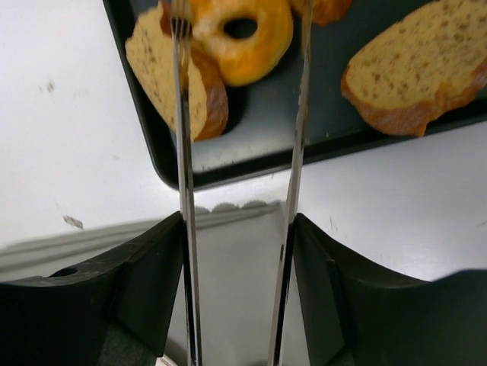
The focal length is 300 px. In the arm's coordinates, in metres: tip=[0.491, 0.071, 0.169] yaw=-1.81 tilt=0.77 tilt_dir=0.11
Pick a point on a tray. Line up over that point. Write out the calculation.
Tray: pixel (254, 146)
Going straight down, the gripper lands at: (292, 178)
Gap right in the picture ≈ -0.038 m
Gap up in the picture ≈ 0.030 m
Picture right, in the arm's axes = (cos(yaw), sin(yaw)) = (cos(-1.81), sin(-1.81)) = (-0.237, -0.972)
Picture up, in the arm's axes = (-sin(yaw), cos(yaw)) = (0.972, -0.237)
Move = gap right · picture right + gap up · picture up = -0.038 · (-0.237, -0.972) + 0.030 · (0.972, -0.237) = (0.038, 0.030) m
New position = tip + move = (0.491, 0.071) + (0.038, 0.030) = (0.529, 0.101) m
Length of the move = √(0.038² + 0.030²) = 0.048 m
Already lined up (within 0.02 m)? 0.048 ≥ 0.02, so no
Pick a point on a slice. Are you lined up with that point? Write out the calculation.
Slice: pixel (421, 70)
Going straight down, the gripper lands at: (292, 178)
Gap right in the picture ≈ 0.097 m
Gap up in the picture ≈ 0.087 m
Picture right, in the arm's axes = (cos(yaw), sin(yaw)) = (cos(-1.81), sin(-1.81)) = (-0.237, -0.972)
Picture up, in the arm's axes = (-sin(yaw), cos(yaw)) = (0.972, -0.237)
Move = gap right · picture right + gap up · picture up = 0.097 · (-0.237, -0.972) + 0.087 · (0.972, -0.237) = (0.062, -0.115) m
New position = tip + move = (0.491, 0.071) + (0.062, -0.115) = (0.553, -0.044) m
Length of the move = √(0.062² + (-0.115)²) = 0.131 m
Lined up (within 0.02 m)? 0.131 ≥ 0.02, so no
